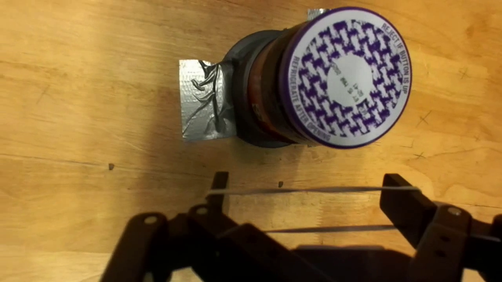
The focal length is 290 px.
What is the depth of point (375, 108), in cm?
13.8
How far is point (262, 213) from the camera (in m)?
0.277
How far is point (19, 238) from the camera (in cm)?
23.7
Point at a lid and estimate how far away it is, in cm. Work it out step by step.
Pixel: (346, 71)
Edges: (279, 77), (411, 77)
Size in the image = 411 − 279 = 132 px
Real size ≈ 6.5 cm
Depth = focal length × real size / size in the image = 290 × 6.5 / 132 = 14.3 cm
